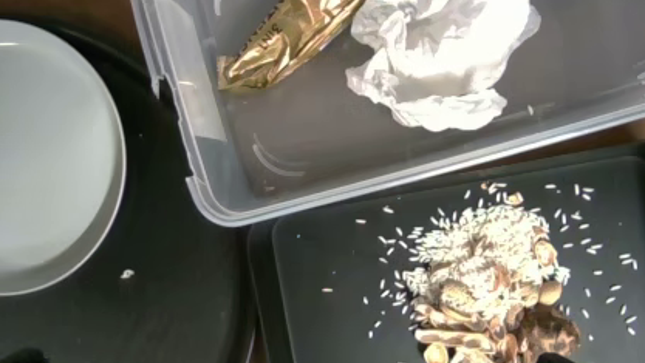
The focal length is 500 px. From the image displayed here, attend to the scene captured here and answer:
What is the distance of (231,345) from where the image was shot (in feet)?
1.116

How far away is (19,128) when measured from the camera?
0.340 metres

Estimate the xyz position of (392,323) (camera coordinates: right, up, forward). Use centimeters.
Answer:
(4.6, -9.5, 33.7)

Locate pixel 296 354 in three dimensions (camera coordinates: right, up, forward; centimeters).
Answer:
(-1.8, -11.8, 34.0)

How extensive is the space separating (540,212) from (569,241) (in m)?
0.027

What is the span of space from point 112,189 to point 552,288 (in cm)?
29.8

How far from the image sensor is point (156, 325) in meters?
0.342

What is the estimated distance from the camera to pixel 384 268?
1.105 ft

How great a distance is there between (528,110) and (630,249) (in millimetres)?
110

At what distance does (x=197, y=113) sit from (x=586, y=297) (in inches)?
10.65

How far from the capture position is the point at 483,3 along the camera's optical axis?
272 mm

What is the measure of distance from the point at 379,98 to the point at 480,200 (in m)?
0.101

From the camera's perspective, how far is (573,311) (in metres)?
0.334

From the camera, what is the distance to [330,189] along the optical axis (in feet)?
0.790

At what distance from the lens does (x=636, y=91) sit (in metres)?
0.330

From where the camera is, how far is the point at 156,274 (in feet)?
1.120

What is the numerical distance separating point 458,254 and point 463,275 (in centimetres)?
1.4

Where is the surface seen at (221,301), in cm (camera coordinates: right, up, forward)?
(-7.0, -8.3, 34.0)
